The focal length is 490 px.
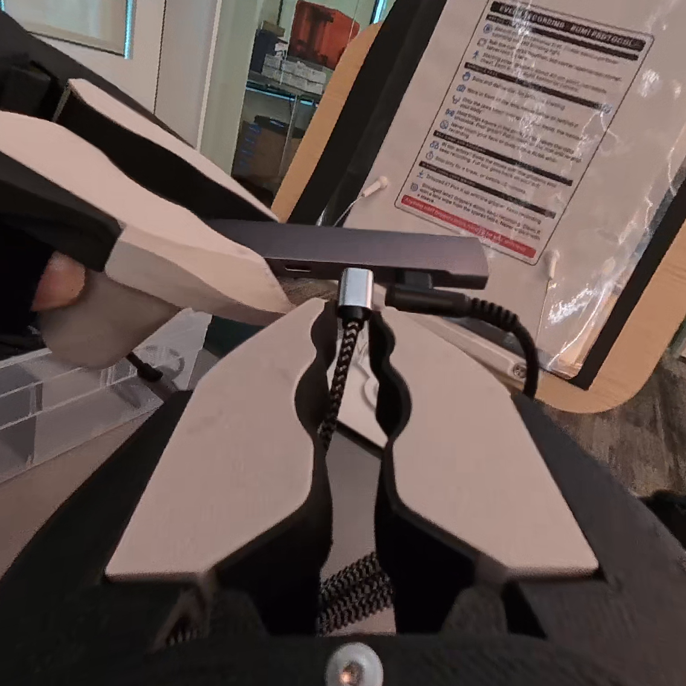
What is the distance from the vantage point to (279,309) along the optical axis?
0.148 m

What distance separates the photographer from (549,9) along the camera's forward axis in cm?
35.9

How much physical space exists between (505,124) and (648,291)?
0.166 m

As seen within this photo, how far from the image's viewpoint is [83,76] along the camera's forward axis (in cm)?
16.2

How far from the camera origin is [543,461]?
79 mm

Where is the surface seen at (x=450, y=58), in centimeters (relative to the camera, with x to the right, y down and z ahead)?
(8.8, -23.2, 38.9)

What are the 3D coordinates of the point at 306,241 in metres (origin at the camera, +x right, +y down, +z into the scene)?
(-0.011, -0.032, 0.153)

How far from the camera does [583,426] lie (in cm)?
213.5

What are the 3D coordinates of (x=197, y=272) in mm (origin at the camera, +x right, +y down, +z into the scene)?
(-38, -19, 128)

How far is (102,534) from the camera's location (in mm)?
71

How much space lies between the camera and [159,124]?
172 mm

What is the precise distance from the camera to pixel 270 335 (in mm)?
113

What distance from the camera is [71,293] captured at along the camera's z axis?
13.1 cm
